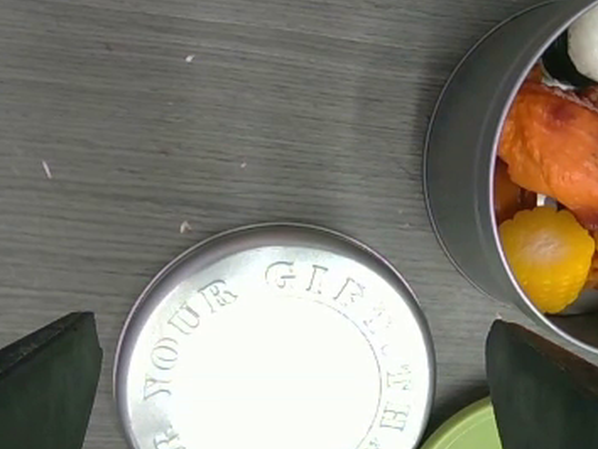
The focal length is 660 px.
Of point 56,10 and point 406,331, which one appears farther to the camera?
point 406,331

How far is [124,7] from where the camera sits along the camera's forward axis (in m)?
0.248

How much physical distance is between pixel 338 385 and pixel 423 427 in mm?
44

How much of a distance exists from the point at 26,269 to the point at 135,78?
0.086 meters

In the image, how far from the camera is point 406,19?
26.4 cm

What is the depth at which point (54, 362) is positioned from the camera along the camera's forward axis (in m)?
0.119

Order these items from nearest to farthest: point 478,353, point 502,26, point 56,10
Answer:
point 56,10
point 502,26
point 478,353

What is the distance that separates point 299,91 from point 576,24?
0.103 meters

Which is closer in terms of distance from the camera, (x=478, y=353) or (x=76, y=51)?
(x=76, y=51)

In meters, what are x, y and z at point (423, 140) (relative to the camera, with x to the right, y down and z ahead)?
(0.051, -0.034, 0.273)

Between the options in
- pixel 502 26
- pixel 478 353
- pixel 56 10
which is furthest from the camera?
pixel 478 353

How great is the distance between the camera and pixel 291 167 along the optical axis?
26.7 centimetres

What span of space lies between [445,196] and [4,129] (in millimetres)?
169

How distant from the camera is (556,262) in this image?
0.796 feet

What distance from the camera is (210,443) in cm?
26.5

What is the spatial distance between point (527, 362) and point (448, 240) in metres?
0.150

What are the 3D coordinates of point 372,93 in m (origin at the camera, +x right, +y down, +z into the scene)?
(0.029, -0.052, 0.267)

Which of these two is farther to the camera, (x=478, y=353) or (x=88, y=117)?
(x=478, y=353)

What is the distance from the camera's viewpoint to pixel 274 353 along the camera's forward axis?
0.263 metres

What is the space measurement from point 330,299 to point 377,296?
0.77 inches

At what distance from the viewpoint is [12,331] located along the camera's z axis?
0.261m

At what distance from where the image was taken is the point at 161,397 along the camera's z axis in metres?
0.259

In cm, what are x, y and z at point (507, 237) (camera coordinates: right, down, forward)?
(8.0, 0.5, 25.2)
